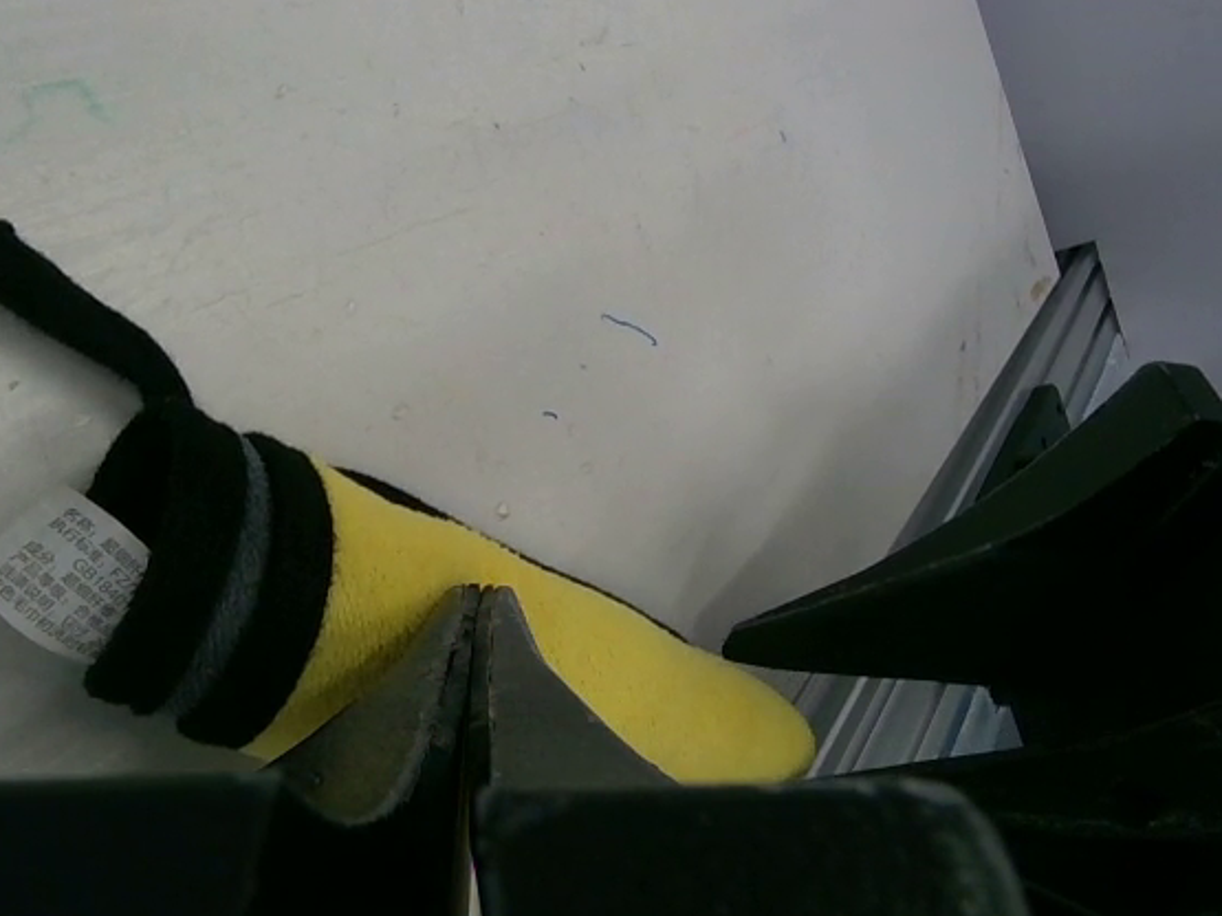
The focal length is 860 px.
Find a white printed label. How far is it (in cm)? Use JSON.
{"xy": [60, 573], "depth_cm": 11.7}
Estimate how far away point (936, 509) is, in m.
0.370
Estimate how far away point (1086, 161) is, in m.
0.581
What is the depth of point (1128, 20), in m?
0.533
